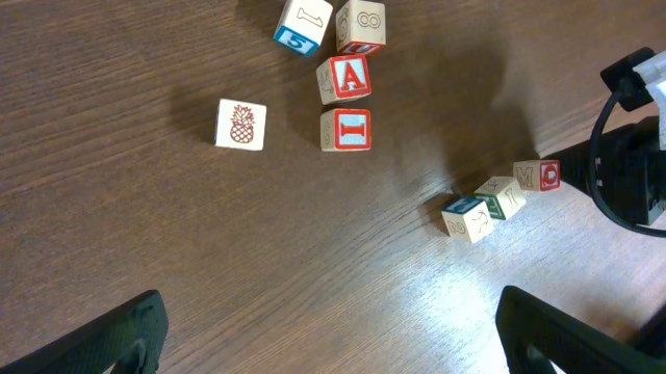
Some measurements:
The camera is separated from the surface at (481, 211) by 30.4 cm.
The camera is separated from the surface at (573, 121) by 39.1 cm.
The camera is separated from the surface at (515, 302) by 8.7 cm.
